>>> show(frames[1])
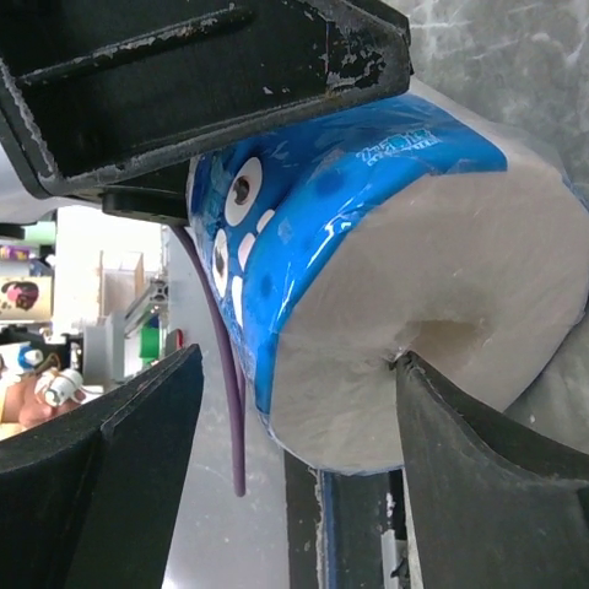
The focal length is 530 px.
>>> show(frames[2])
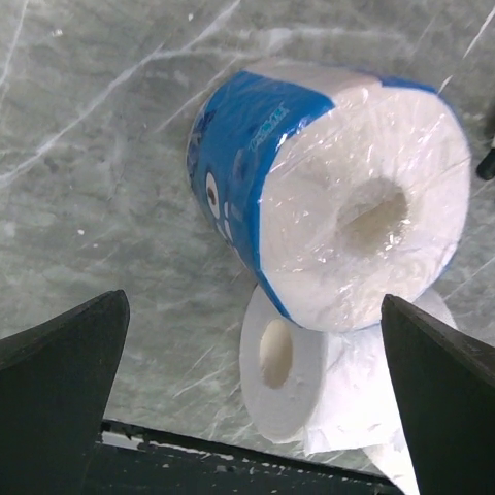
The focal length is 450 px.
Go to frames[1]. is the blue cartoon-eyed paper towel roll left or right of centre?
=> right
